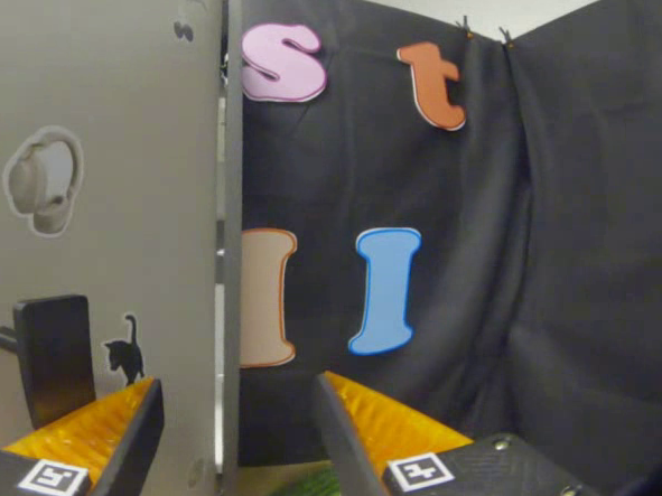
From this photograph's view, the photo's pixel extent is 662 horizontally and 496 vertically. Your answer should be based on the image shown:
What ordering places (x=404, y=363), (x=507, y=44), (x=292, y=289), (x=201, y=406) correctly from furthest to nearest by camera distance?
(x=507, y=44) > (x=404, y=363) > (x=292, y=289) > (x=201, y=406)

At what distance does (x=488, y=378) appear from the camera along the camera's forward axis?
35.23 inches

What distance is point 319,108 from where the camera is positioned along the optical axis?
0.690 meters

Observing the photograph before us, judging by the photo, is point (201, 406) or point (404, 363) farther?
point (404, 363)

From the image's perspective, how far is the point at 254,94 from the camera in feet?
2.110

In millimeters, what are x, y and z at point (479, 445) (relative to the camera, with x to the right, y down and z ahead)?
(45, 60, 80)

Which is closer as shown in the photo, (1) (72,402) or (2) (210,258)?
(1) (72,402)

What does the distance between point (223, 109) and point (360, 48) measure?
1.954 ft

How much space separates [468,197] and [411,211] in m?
0.173

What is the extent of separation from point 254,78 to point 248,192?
27.1cm

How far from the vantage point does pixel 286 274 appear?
0.684 meters

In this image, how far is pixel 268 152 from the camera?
0.657 m

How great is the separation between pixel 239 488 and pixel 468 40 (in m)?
1.445

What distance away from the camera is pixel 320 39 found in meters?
0.694

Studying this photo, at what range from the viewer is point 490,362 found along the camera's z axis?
2.898 ft

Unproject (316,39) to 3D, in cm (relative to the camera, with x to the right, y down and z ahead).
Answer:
(-0.1, -52.8, 69.0)

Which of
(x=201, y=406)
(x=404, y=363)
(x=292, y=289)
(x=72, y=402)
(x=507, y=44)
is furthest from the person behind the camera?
(x=507, y=44)

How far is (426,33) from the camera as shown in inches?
31.45

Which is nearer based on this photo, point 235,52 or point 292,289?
point 235,52

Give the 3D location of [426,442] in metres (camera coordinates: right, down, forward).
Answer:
(0.033, 0.065, 0.091)

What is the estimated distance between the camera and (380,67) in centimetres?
74.0

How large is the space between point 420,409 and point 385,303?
1.182 ft

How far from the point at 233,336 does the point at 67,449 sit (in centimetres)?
24.6
